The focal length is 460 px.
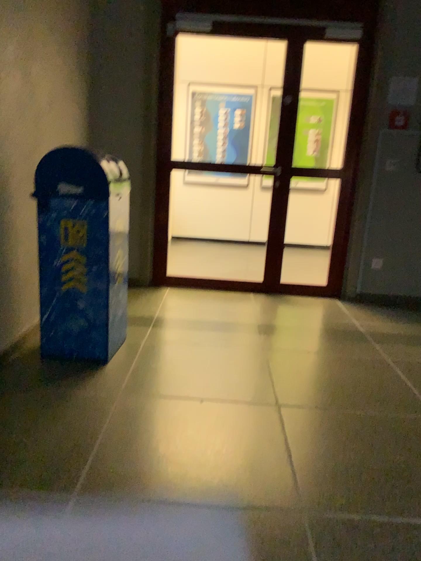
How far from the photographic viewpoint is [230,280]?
4.20 metres

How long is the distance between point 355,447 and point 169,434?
75cm

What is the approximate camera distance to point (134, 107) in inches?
149

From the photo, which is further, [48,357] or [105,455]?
[48,357]

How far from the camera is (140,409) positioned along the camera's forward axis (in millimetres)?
2037

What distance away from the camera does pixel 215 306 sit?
144 inches

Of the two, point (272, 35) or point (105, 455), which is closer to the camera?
point (105, 455)

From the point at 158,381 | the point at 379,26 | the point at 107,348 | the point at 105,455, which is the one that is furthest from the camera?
the point at 379,26

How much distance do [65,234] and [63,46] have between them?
1.45 metres

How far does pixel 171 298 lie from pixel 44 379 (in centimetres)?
166

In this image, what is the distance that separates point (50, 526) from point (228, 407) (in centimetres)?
93

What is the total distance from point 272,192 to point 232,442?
101 inches

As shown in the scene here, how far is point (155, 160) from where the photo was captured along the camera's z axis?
388cm

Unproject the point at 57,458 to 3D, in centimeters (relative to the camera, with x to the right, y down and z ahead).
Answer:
(-55, 66, 166)

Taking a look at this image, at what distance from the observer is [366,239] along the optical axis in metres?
3.94

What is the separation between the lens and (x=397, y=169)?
12.4ft

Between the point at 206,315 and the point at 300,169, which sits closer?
the point at 206,315

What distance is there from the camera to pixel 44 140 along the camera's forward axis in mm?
2770

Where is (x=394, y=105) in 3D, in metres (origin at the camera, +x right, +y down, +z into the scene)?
(1.46, -1.34, 3.68)

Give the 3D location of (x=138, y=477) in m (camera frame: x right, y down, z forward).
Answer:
(-0.24, 0.69, 1.59)

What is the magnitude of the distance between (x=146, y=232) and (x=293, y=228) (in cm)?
164

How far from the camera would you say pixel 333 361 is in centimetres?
272

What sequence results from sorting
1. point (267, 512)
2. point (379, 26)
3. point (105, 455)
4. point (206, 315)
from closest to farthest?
1. point (267, 512)
2. point (105, 455)
3. point (206, 315)
4. point (379, 26)
